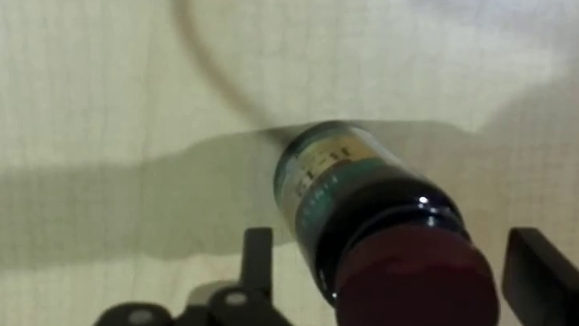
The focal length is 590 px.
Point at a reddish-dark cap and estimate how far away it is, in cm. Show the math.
Location: (416, 292)
Edge pixels: (336, 303), (496, 294)
Span in the image = √((496 - 336)² + (303 - 294)²) = 160 px
Physical span ≈ 4.0 cm
Depth = focal length × physical span / span in the image = 590 × 4.0 / 160 = 14.8 cm
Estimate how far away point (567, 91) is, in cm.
23.8
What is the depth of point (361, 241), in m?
0.155
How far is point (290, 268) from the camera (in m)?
0.244
